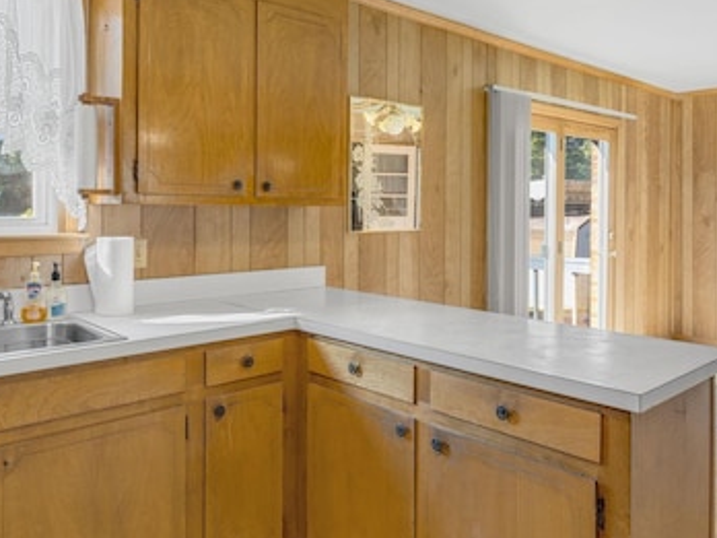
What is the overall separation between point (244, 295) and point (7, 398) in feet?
3.83

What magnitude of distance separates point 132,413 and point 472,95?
2768 mm

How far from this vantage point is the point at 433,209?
3.64 metres

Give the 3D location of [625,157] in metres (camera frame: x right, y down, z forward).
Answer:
(2.19, -0.92, 5.20)

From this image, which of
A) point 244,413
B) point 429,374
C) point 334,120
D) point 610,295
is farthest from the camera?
point 610,295

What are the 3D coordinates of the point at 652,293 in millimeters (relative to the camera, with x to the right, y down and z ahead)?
(2597, 206, 5683)

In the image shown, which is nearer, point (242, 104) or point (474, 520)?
point (474, 520)

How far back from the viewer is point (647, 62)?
456cm

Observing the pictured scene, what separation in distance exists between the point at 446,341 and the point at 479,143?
2.32 metres

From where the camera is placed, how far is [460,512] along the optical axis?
5.81 feet

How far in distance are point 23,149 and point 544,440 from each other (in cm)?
178

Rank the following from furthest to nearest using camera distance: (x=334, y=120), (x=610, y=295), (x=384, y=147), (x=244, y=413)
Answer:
(x=610, y=295) > (x=384, y=147) > (x=334, y=120) > (x=244, y=413)

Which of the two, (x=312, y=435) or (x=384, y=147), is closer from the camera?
(x=312, y=435)

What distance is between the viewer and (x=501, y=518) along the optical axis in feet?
5.47

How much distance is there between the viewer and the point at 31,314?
2142 mm

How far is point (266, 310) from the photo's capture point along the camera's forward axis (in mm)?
2379

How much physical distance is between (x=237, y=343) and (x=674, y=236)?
16.7 feet

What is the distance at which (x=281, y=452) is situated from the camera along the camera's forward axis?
7.40 ft

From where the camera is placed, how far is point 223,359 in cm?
208

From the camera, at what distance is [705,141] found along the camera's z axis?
568 centimetres

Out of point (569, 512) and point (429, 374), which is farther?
point (429, 374)

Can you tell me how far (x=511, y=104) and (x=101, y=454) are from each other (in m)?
3.06

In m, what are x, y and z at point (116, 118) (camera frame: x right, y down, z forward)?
(-0.81, -0.51, 2.14)
